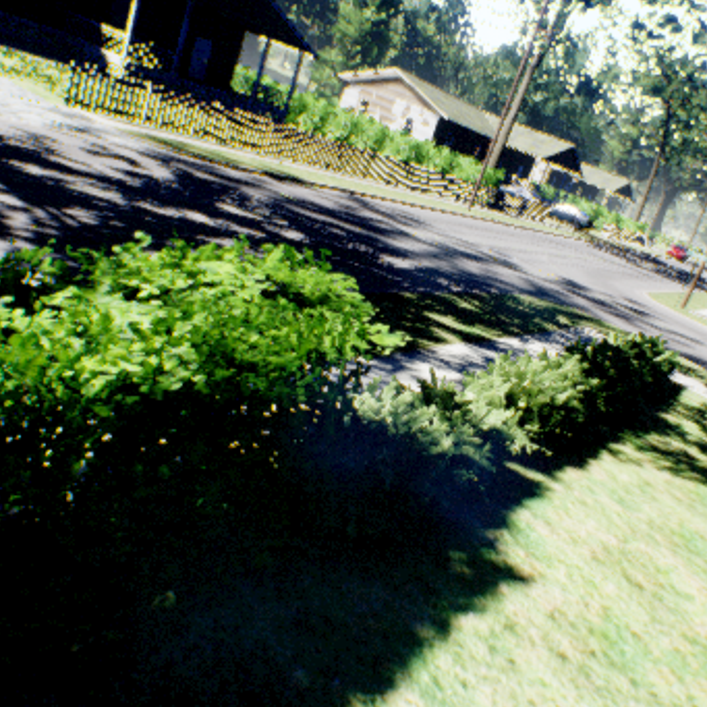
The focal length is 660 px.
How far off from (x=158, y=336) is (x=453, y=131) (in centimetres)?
5613

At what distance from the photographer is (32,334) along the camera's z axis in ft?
8.49

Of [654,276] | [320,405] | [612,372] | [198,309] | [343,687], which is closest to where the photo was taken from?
[198,309]

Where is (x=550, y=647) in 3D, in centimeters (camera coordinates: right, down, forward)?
(138, 205, 447)

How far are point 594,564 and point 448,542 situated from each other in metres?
1.42

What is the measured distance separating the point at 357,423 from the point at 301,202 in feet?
47.3

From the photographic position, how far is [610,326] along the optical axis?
1619cm

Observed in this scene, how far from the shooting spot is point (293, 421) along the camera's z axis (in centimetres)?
389

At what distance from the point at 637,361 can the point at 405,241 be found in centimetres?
886

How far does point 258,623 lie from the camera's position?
4.02 m

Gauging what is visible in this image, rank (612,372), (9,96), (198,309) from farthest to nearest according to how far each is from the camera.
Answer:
(9,96), (612,372), (198,309)

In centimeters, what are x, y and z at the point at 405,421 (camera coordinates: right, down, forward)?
(44, 54, 526)

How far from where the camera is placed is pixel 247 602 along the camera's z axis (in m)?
4.15

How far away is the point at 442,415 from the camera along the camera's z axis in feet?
18.4

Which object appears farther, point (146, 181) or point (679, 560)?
point (146, 181)

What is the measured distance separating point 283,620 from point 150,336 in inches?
84.7

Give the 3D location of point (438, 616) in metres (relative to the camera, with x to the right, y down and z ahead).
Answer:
(0.60, 1.78, 4.47)

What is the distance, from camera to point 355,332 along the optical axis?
13.4 feet

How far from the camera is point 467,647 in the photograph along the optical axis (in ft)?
14.0

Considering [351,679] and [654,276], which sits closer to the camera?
[351,679]

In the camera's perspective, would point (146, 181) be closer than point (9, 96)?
Yes

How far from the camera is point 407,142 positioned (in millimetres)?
41654

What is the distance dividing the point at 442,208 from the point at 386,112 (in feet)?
98.7
